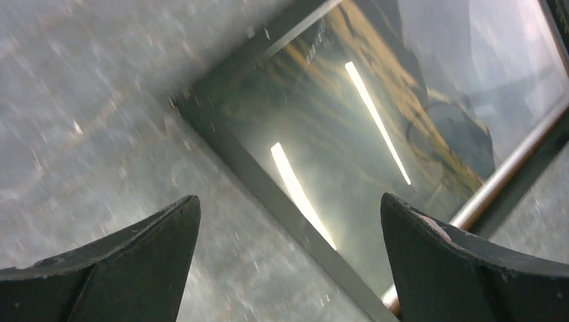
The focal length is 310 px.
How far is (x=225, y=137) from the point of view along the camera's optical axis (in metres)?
0.269

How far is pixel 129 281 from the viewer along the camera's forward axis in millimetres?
86

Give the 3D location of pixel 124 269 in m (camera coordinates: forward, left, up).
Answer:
(0.083, 0.042, -0.029)

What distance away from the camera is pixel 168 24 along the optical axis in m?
0.250

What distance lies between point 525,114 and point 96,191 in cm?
48.1

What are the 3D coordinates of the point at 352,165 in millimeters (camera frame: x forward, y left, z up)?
(308, -68, -4)

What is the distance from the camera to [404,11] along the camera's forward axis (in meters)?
0.310

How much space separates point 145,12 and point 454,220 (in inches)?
14.66

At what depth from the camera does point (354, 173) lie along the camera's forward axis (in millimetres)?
309

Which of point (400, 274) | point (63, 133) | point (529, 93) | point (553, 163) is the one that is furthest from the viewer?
point (553, 163)

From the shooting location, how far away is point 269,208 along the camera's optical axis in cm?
29.1

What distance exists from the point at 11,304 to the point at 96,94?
0.734ft

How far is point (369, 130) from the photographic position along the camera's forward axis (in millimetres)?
311

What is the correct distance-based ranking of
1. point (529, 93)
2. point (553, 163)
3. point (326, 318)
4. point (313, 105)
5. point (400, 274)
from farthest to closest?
point (553, 163) > point (529, 93) > point (326, 318) > point (313, 105) > point (400, 274)

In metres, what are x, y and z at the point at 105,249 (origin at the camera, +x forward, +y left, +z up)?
(0.086, 0.049, -0.024)

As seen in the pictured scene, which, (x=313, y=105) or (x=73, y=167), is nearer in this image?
(x=73, y=167)

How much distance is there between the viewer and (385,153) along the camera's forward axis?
0.316 metres

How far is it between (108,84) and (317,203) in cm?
20.5

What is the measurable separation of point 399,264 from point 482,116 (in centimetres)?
31.3

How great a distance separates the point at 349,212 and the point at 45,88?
0.902ft

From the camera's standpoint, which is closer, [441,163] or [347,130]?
[347,130]

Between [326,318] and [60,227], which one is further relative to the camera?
[326,318]

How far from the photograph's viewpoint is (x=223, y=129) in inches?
10.50
